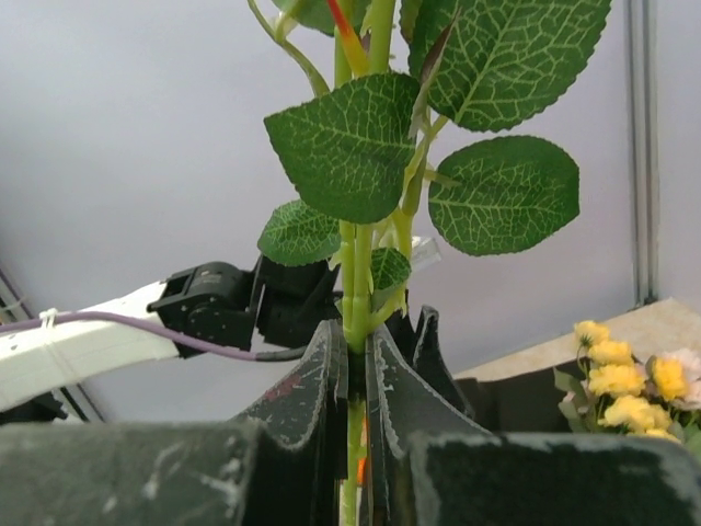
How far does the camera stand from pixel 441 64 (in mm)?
95

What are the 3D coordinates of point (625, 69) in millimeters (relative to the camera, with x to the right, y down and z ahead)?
(426, -299, 710)

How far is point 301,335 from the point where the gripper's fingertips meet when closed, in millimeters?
285

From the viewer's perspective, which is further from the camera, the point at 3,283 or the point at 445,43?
the point at 3,283

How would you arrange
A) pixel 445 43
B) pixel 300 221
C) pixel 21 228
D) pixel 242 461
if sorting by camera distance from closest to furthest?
pixel 242 461 → pixel 445 43 → pixel 300 221 → pixel 21 228

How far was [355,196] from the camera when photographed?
0.100 metres

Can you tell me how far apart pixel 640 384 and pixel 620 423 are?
67 mm

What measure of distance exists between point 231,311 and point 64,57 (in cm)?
45.7

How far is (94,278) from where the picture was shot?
73.8cm

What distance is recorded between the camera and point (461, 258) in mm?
809

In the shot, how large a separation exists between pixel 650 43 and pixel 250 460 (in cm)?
85.7

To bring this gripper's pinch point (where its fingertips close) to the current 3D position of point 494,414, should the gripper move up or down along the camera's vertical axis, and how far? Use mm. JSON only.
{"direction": "down", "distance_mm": 202}

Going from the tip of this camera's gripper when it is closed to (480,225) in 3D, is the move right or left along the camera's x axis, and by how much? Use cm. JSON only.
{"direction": "right", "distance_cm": 2.9}

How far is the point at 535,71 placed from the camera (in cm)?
9.4

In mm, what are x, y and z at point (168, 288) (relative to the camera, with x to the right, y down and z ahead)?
(-164, 23, 433)

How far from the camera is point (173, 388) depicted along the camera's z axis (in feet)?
2.754

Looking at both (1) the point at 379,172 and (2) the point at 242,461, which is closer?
(2) the point at 242,461

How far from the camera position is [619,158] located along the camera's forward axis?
0.770 metres

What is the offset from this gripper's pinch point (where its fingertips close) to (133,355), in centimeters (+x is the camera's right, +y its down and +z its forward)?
(-19.4, 6.0, 27.4)

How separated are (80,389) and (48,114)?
0.440 m

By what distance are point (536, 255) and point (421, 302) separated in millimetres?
221

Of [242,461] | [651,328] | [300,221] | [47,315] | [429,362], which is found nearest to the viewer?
[242,461]

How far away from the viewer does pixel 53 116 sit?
2.101ft

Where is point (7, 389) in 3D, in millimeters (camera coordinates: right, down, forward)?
(-302, 111, 424)

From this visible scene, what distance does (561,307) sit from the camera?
34.63 inches

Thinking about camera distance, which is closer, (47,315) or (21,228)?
(47,315)

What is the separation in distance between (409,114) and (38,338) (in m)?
0.441
